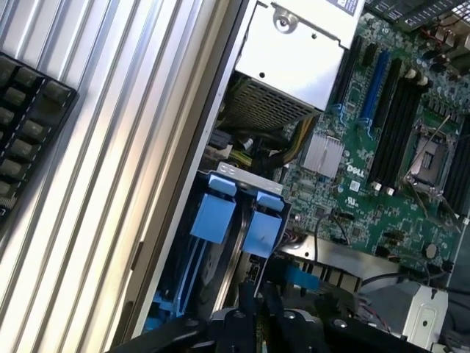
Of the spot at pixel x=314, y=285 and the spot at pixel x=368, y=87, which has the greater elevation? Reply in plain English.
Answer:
The spot at pixel x=314, y=285 is higher.
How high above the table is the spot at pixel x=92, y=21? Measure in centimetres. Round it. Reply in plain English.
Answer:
Its height is 0 centimeters.
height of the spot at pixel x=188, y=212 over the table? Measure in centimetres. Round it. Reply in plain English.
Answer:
Its height is 15 centimeters.
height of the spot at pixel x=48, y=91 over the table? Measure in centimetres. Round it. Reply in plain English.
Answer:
Its height is 4 centimeters.
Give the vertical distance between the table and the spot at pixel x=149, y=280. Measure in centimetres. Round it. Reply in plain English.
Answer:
Its height is 18 centimeters.
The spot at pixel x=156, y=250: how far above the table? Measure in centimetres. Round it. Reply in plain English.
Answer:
Its height is 17 centimeters.
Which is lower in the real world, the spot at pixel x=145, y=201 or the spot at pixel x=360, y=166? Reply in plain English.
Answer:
It's the spot at pixel x=145, y=201.
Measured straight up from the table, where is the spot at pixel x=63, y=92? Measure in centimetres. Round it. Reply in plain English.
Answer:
Its height is 3 centimeters.
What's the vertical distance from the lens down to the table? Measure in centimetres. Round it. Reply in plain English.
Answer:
The camera is at 33 centimeters.
